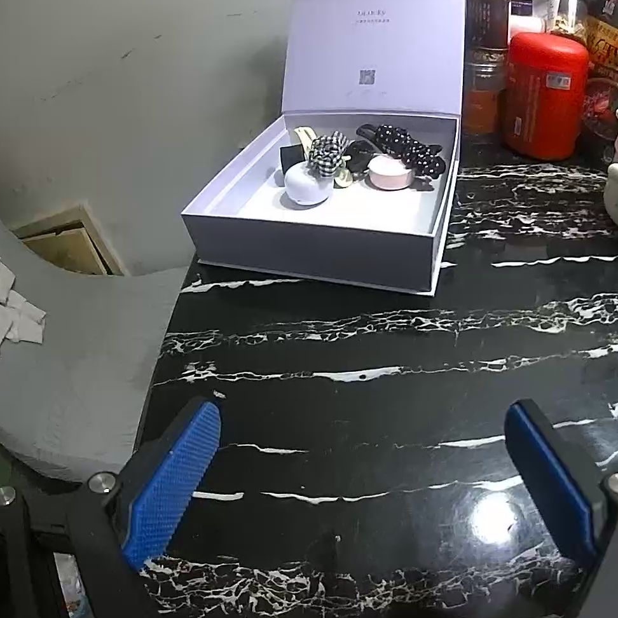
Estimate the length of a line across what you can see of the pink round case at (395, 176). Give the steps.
Physical size ≈ 4.9 cm
Edge pixels: (368, 167), (411, 182)
Size in the image = √((411 − 368)² + (182 − 167)²) = 46 px
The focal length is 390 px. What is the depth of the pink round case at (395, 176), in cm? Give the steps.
Depth = focal length × physical size ÷ size in the image = 390 × 4.9 ÷ 46 = 41.5 cm
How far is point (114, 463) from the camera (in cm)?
49.6
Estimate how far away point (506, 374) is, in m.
0.25
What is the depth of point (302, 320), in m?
0.30
